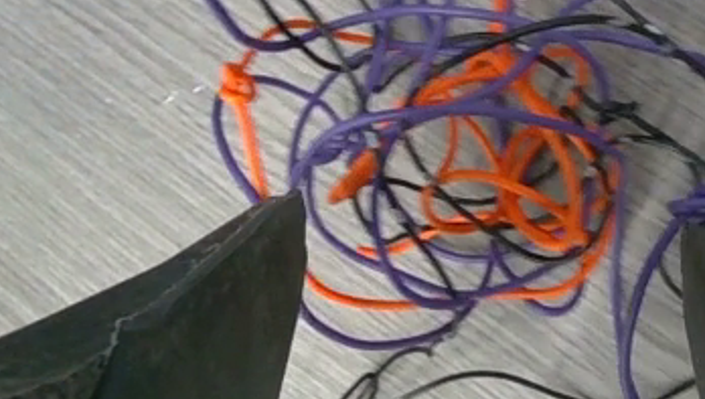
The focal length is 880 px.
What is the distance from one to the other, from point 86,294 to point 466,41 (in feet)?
0.479

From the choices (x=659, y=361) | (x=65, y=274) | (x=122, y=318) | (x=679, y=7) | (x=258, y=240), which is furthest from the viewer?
(x=65, y=274)

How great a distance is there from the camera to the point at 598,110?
0.177 m

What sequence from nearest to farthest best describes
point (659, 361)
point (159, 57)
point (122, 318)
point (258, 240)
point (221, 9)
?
point (122, 318) < point (258, 240) < point (659, 361) < point (221, 9) < point (159, 57)

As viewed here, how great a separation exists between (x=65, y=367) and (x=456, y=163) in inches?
4.79

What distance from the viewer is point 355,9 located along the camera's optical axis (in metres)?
0.204

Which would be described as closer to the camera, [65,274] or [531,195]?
[531,195]

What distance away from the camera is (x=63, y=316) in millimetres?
102

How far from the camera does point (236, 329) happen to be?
0.391 feet

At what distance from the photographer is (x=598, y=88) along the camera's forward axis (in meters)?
0.176

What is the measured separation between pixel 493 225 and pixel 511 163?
16 millimetres

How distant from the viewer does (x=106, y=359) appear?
0.088 meters

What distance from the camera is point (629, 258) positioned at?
0.183 meters

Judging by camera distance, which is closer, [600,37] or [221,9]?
[600,37]

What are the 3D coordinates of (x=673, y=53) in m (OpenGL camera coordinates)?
(0.064, 0.029, -0.167)

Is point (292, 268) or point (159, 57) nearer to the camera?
point (292, 268)

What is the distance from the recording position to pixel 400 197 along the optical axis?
20.4 cm

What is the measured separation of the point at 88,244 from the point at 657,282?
162mm

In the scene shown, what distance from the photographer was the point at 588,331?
192 mm

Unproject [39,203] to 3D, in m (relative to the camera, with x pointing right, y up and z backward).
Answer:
(-0.088, 0.000, -0.272)

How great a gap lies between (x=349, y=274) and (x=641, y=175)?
0.256 feet

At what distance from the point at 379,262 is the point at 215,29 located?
0.235 ft

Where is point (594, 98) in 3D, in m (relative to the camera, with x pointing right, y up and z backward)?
(0.051, 0.021, -0.177)
